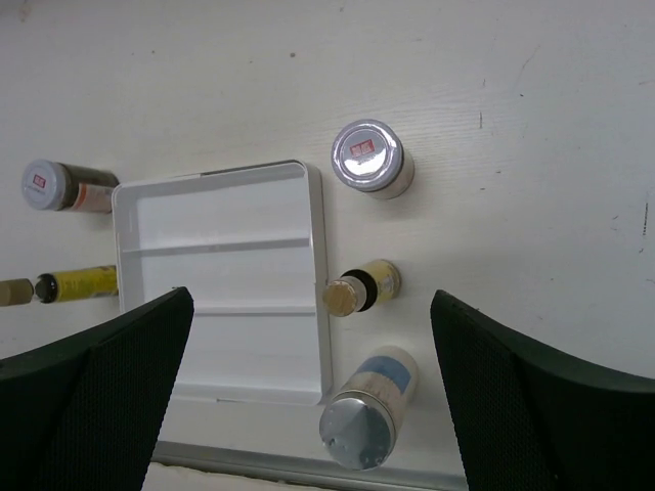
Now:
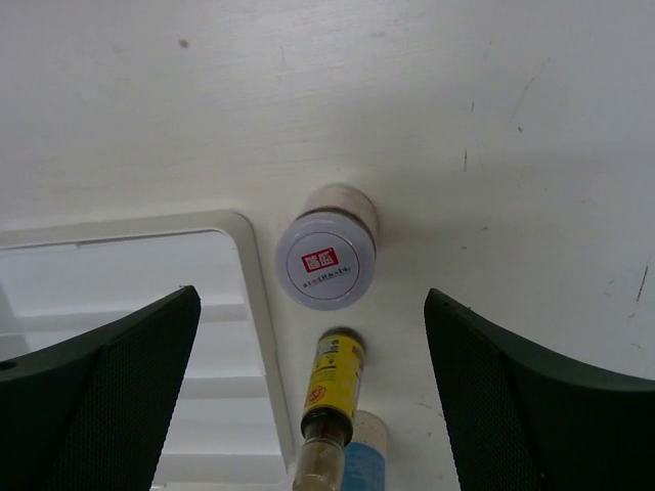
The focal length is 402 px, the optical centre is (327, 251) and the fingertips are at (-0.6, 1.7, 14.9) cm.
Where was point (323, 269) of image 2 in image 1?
[364, 155]
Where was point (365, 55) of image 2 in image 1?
[409, 54]
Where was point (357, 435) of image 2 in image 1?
[389, 352]
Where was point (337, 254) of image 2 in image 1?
[373, 144]
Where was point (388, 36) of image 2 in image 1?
[424, 40]
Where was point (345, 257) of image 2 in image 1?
[379, 146]
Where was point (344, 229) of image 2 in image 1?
[380, 129]
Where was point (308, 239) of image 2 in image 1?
[355, 134]
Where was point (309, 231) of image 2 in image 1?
[356, 128]
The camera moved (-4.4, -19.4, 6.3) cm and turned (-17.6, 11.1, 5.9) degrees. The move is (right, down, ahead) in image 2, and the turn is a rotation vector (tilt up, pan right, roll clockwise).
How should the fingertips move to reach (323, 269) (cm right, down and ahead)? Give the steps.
Match in image 1: (364, 155)
Lens distortion: small
With the camera's turn undone = (364, 155) rotated by (17.6, -11.1, -5.9) degrees = (267, 9)
Shift in y = 9 - 269 = -260 px
Pixels from centre = 9 - 251 = -242 px
Depth = (focal length × move down - pixels from centre × move ahead) / shift = (402 × (-19.4) - (-242) × 6.3) / (-260) = (-7798.8 - (-1524.6)) / (-260) = -6274.2 / (-260) = 24.1 cm
Right of the camera = (x - centre x) × depth / focal length = (323 - 327) × 24.1 / 402 = -0.2 cm
Down from the camera = (y - centre y) × depth / focal length = (269 - 251) × 24.1 / 402 = 1.1 cm
From the fingertips = (right, down, depth) - fingertips = (-0.2, 1.1, 24.1) - (-0.6, 1.7, 14.9) = (0.4, -0.6, 9.2) cm
If I closed now, would that point be between the fingertips? no
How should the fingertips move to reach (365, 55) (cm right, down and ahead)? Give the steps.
Match in image 1: (409, 54)
Lens distortion: small
With the camera's turn undone = (409, 54) rotated by (17.6, -11.1, -5.9) degrees = (307, -133)
Shift in y = -133 - 55 = -188 px
Pixels from centre = -133 - 251 = -384 px
Depth = (focal length × move down - pixels from centre × move ahead) / shift = (402 × (-19.4) - (-384) × 6.3) / (-188) = (-7798.8 - (-2419.2)) / (-188) = -5379.6 / (-188) = 28.6 cm
Right of the camera ≈ 2.7 cm
Down from the camera ≈ -14.1 cm
From the fingertips = (right, down, depth) - fingertips = (2.7, -14.1, 28.6) - (-0.6, 1.7, 14.9) = (3.3, -15.8, 13.7) cm
If I closed now, would that point be between the fingertips? no
